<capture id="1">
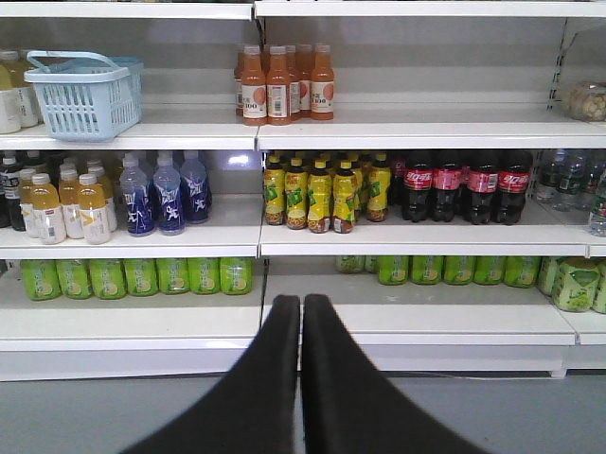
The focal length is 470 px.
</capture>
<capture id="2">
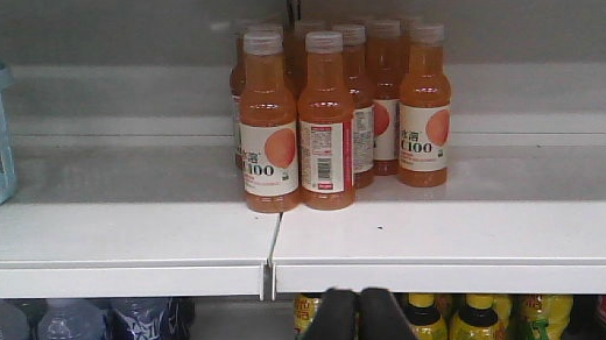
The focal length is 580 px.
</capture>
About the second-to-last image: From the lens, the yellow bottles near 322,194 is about 1.27 m away.
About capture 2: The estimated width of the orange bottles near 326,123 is 0.06 m.
